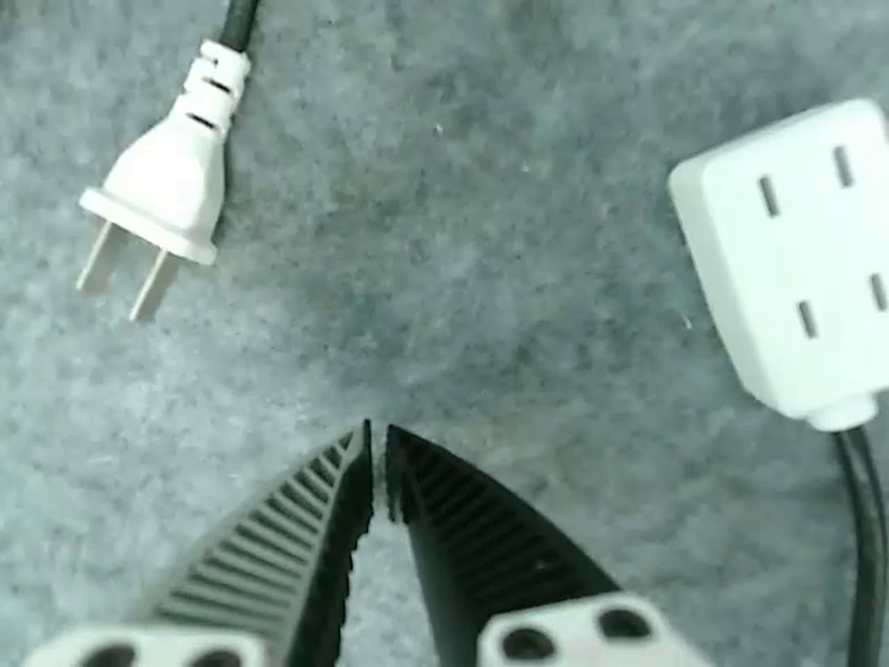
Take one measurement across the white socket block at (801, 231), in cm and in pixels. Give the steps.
Real size ≈ 5.1 cm
Endpoints: (767, 127), (865, 421)
Apparent size = √((865 - 767)² + (421 - 127)²) = 310 px
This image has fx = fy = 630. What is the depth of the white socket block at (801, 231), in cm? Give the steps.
Distance from the camera = focal length × real size / apparent size = 630 × 5.1 / 310 = 10.4 cm
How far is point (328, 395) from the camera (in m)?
0.120
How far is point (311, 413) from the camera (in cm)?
12.1
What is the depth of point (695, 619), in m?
0.129
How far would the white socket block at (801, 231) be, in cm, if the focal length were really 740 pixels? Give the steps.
Distance from the camera = focal length × real size / apparent size = 740 × 5.1 / 310 = 12.2 cm
